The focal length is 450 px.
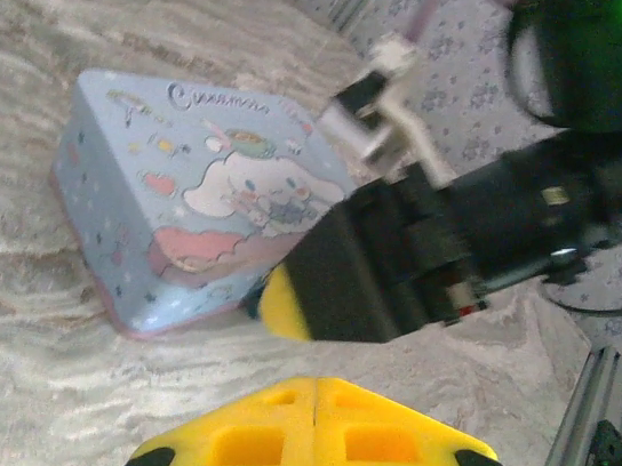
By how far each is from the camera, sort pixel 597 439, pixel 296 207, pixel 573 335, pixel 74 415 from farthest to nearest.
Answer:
pixel 573 335 > pixel 597 439 > pixel 296 207 > pixel 74 415

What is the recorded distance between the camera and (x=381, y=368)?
0.34 metres

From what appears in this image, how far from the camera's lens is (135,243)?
20.6 centimetres

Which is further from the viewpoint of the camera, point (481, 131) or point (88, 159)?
point (481, 131)

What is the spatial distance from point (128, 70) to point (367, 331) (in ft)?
1.05

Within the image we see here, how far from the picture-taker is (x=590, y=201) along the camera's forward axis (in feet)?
0.56

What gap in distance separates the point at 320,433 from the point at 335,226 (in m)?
0.12

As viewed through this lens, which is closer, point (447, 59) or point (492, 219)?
point (492, 219)

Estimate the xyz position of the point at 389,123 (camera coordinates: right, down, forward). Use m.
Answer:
(0.035, -0.049, 0.200)

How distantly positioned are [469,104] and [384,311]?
0.67 metres

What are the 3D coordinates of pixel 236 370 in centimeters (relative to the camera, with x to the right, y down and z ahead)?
(-4.4, 8.2, 26.4)

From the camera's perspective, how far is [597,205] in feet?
0.56

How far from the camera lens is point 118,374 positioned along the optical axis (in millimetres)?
222

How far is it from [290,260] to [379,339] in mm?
49

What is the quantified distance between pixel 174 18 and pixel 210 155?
12.15 inches

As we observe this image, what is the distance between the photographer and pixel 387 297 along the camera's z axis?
0.18 metres

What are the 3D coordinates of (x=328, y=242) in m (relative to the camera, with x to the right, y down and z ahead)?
(0.007, 0.004, 0.182)

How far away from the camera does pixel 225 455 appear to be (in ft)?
0.24

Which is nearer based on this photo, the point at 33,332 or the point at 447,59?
the point at 33,332

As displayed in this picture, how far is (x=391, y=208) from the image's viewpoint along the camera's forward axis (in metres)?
0.18

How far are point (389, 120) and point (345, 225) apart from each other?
56mm

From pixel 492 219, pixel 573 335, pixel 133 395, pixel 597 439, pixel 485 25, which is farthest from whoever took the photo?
pixel 485 25

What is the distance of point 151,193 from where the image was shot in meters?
0.21
